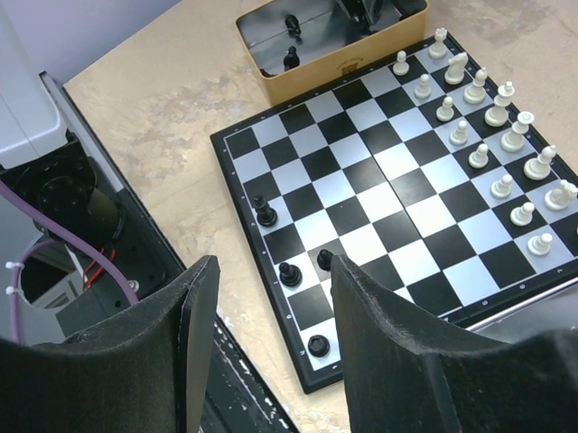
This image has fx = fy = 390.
Q1. What distance separates the spot at pixel (68, 266) from the camera? Answer in a sentence.
A1. From the lens, the spot at pixel (68, 266) is about 40.9 centimetres away.

Q2. What's the range from the camera to the spot at pixel (549, 271)? Answer in a sentence.
A2. The scene depth at the spot at pixel (549, 271) is 30.9 centimetres.

Q3. Could you tell me how far apart the spot at pixel (260, 188) and the spot at pixel (68, 266) really are? Answer in a sentence.
A3. The actual distance between the spot at pixel (260, 188) and the spot at pixel (68, 266) is close to 22.4 centimetres.

